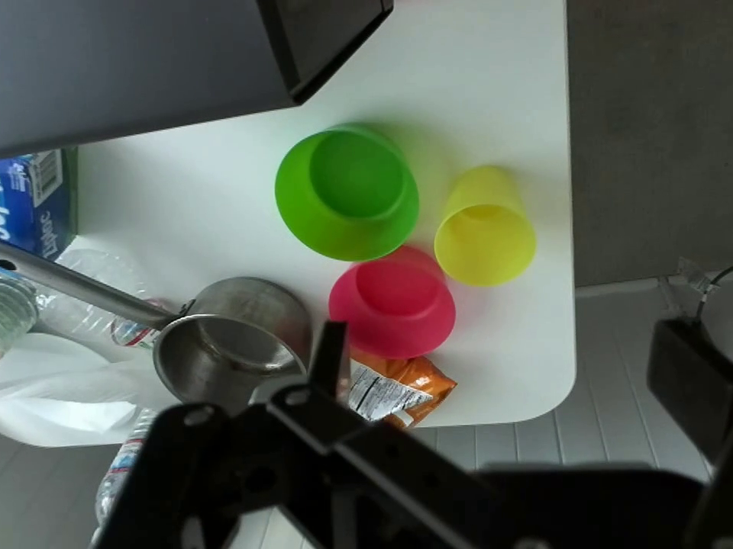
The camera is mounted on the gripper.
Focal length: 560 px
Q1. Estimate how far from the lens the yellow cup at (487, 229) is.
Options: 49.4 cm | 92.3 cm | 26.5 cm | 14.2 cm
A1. 49.4 cm

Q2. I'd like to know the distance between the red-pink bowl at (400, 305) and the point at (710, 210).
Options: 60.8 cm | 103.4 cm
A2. 103.4 cm

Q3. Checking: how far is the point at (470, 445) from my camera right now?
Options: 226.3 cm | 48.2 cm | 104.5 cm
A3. 104.5 cm

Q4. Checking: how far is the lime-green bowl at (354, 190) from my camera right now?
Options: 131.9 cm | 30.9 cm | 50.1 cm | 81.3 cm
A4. 50.1 cm

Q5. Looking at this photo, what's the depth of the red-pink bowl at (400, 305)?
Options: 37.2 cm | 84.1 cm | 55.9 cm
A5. 55.9 cm

